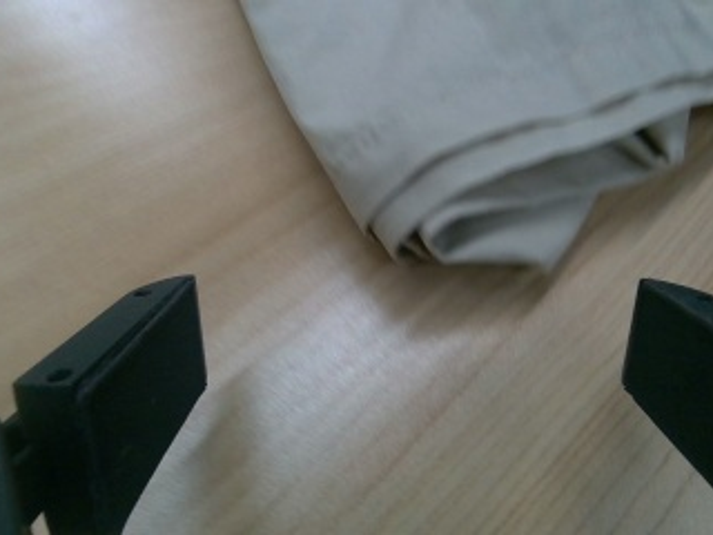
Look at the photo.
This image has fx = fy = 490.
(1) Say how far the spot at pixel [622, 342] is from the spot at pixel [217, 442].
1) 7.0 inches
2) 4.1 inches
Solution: 2
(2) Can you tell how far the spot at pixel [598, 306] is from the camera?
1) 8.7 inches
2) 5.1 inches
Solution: 2
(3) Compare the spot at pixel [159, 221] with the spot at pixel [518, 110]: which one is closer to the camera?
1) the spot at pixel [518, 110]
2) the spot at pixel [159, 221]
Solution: 1
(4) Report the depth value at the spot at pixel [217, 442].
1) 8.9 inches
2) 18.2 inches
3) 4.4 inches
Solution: 3
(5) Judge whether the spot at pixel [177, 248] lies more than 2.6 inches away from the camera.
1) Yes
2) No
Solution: 1
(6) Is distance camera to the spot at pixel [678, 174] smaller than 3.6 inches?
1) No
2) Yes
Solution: 1
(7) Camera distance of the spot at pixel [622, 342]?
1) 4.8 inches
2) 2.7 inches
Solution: 1
